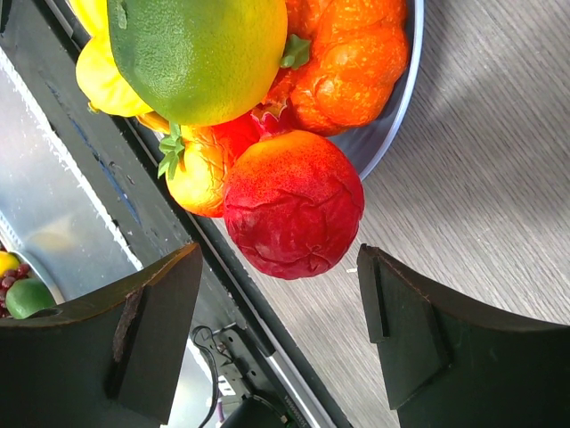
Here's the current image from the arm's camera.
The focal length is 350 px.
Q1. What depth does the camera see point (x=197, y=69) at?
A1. ~112 millimeters

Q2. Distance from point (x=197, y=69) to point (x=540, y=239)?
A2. ~174 millimeters

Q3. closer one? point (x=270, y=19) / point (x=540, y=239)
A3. Point (x=270, y=19)

